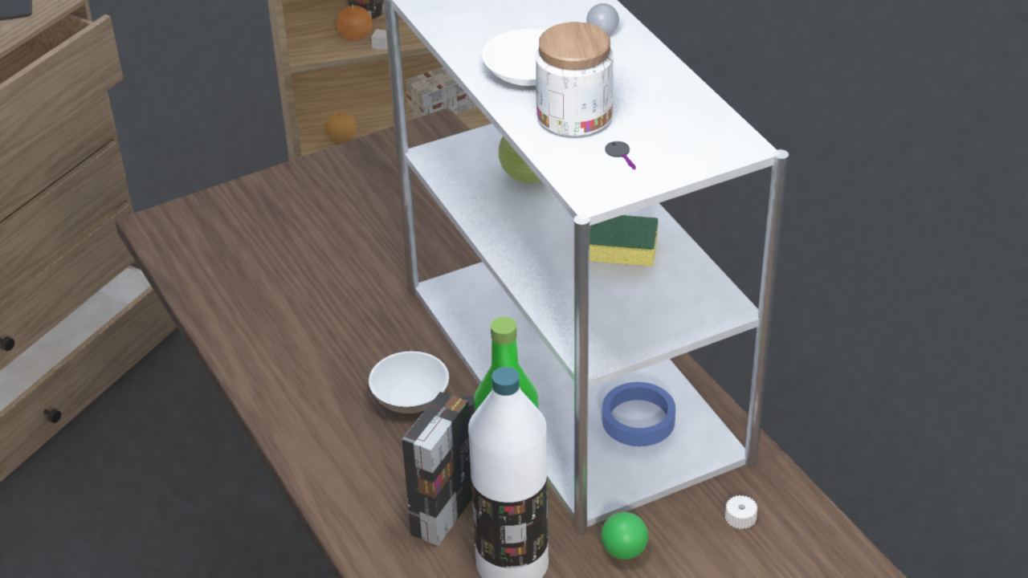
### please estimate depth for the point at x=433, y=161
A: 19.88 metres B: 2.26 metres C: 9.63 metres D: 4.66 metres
B

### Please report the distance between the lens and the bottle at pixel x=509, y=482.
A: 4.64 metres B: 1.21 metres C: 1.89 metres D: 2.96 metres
C

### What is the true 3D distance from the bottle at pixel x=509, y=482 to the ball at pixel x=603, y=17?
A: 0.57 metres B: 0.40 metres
A

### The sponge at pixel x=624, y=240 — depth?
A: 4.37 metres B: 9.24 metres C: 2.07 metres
C

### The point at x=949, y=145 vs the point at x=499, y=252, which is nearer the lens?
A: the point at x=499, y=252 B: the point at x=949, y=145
A

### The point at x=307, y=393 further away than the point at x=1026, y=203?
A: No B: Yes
A

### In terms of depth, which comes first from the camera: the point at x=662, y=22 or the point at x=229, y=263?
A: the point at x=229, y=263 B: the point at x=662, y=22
A

